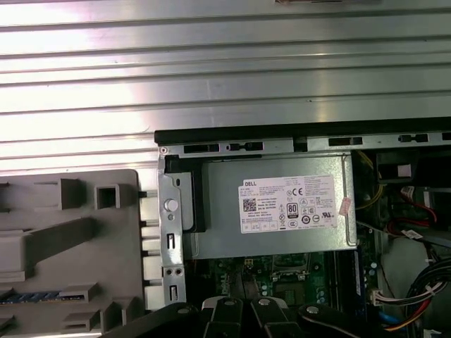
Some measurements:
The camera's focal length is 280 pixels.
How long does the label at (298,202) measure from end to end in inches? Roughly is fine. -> 3 inches.
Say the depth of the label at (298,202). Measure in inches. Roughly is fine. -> 9 inches.
